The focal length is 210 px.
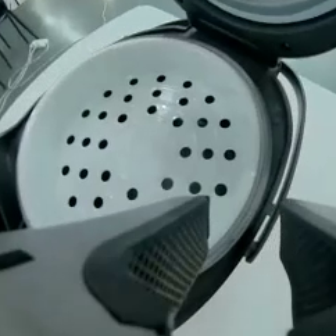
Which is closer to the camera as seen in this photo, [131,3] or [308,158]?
[308,158]

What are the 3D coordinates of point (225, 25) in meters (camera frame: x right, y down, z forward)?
(0.046, -0.130, 0.159)

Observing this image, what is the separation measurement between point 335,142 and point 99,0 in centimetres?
270.0

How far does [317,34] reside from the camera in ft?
0.323

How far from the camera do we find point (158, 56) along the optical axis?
0.494ft

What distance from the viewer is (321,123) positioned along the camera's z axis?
31.3cm

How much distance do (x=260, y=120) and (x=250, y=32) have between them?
0.079 metres

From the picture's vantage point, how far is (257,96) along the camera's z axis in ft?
0.546

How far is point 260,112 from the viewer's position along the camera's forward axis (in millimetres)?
163

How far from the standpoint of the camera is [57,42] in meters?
1.833

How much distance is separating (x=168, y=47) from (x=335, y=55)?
1706mm

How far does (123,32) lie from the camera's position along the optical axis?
0.509 m

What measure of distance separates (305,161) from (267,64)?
8.61 inches

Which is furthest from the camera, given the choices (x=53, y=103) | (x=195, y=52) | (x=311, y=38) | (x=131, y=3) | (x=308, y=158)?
(x=131, y=3)

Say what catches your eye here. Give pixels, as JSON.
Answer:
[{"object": "tray", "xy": [140, 139]}]

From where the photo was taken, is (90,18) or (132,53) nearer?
(132,53)

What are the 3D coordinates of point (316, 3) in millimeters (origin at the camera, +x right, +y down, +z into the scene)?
(92, -106, 84)

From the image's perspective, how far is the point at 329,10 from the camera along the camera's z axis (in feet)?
0.260
